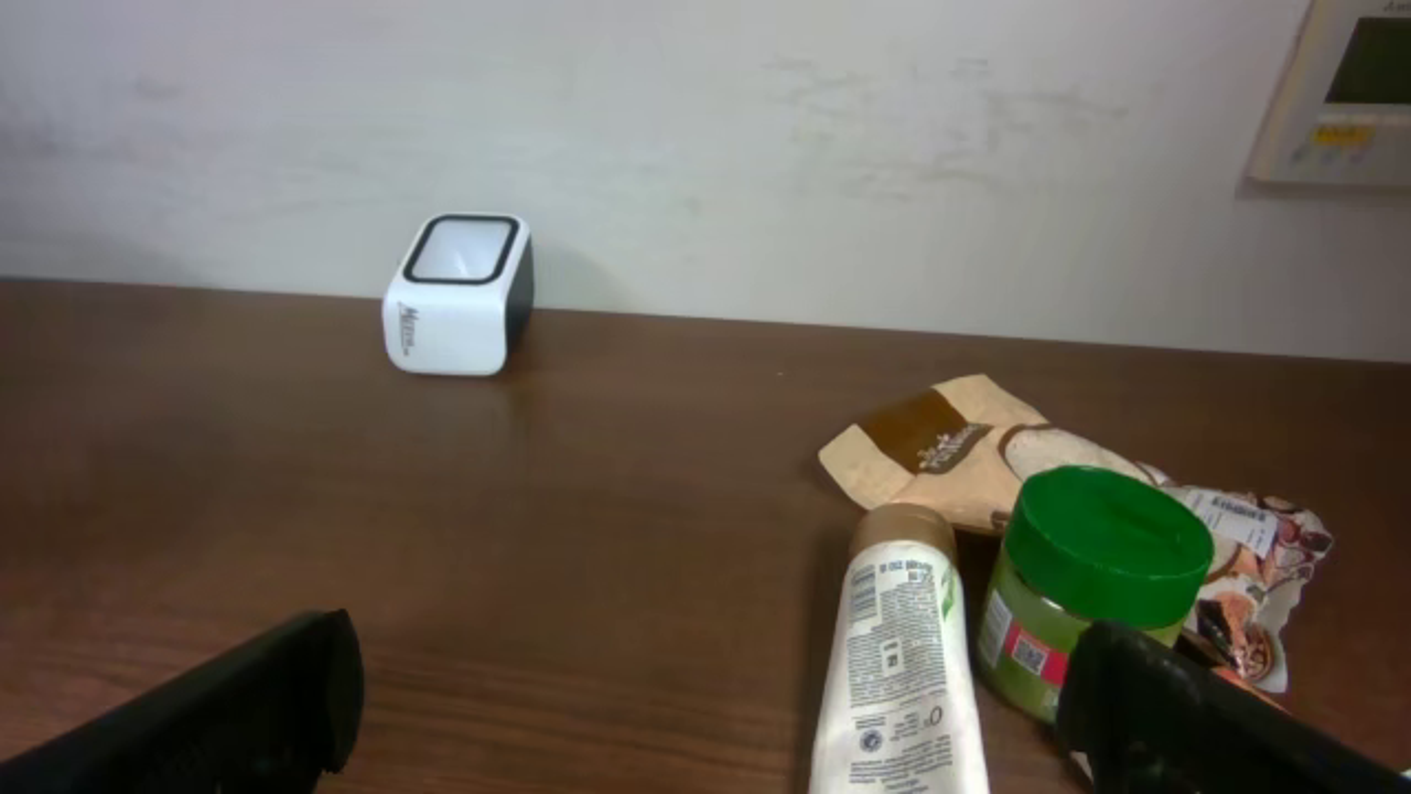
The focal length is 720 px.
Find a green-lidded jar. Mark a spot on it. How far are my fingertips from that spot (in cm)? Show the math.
Where the fingertips would meet: at (697, 657), depth ≈ 9.5 cm
Green-lidded jar: at (1110, 550), depth ≈ 25.2 cm
Forward = object depth - fingertip depth = 25.2 - 9.5 = 15.7 cm
Right of the fingertips ≈ 14.6 cm
Down from the fingertips ≈ 2.0 cm
Straight-line distance = sqrt(forward^2 + right^2 + down^2) = sqrt(15.7^2 + 14.6^2 + 2.0^2) = 21.5 cm
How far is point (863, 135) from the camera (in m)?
0.55
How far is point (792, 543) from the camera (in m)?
0.38
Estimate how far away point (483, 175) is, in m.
0.59
